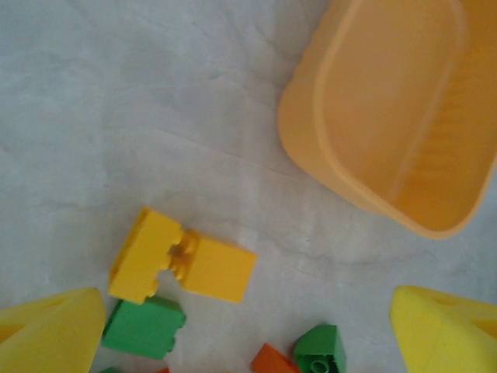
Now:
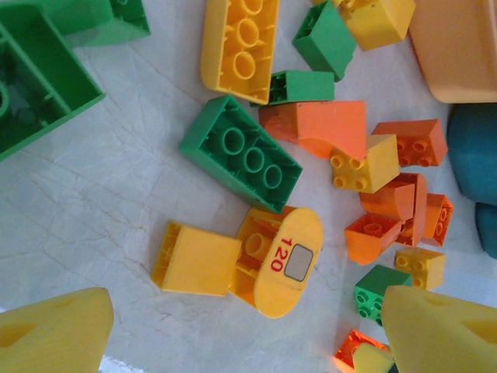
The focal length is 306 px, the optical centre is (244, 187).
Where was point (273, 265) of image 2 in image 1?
out of view
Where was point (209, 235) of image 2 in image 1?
out of view
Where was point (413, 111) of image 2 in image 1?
[328, 303]
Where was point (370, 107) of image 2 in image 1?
[246, 334]
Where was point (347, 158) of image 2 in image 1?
out of view
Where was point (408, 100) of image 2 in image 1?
[317, 296]
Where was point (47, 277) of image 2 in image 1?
out of view
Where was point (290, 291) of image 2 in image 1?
out of view
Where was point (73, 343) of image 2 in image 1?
on the gripper
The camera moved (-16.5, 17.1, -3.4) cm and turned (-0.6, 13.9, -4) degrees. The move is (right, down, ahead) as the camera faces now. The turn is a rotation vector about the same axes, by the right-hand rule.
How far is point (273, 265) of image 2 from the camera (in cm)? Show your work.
Same point in image 1: out of view, so can't triangulate
Estimated depth ≈ 15.9 cm
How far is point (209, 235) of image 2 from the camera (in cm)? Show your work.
Same point in image 1: out of view, so can't triangulate
Estimated depth ≈ 15.3 cm
